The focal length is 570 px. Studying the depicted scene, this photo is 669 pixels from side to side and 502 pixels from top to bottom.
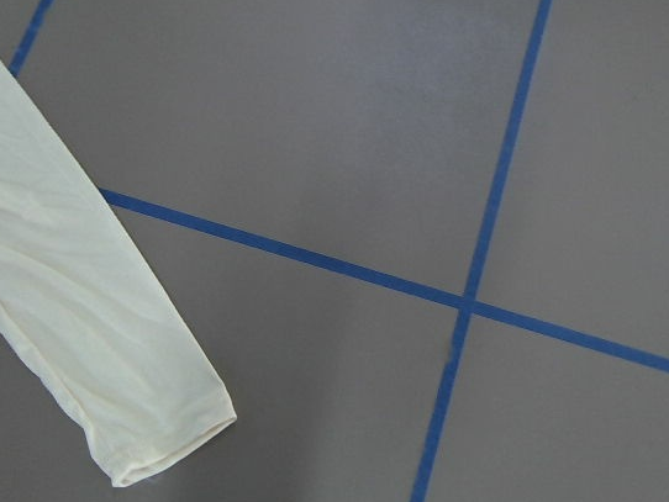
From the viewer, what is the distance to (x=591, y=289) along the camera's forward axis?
0.431m

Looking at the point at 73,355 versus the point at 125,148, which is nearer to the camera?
the point at 73,355

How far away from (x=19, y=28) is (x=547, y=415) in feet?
1.704

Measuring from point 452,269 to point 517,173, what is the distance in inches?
3.74

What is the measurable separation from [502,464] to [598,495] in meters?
0.071

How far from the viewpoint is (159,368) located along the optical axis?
425 mm

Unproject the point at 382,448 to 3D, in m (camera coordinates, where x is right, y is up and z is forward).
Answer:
(0.034, -0.142, 0.413)

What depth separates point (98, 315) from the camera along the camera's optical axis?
43.3 centimetres

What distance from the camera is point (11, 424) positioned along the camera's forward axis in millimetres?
421

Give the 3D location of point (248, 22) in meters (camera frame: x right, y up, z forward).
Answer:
(-0.071, 0.190, 0.475)

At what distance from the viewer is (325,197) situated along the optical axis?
0.447 m

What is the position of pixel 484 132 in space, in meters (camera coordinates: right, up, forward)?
(0.121, 0.096, 0.455)

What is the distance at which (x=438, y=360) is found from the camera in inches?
16.66

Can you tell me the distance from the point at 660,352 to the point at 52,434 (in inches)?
17.76

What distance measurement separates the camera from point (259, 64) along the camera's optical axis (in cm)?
46.8

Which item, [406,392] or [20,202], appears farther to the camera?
[20,202]

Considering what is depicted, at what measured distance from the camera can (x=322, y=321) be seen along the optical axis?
1.411ft

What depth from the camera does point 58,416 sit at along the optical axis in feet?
1.384

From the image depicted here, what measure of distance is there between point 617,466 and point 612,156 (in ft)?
0.779

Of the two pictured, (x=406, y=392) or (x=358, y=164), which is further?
(x=358, y=164)

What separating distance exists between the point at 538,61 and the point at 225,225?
0.290 m
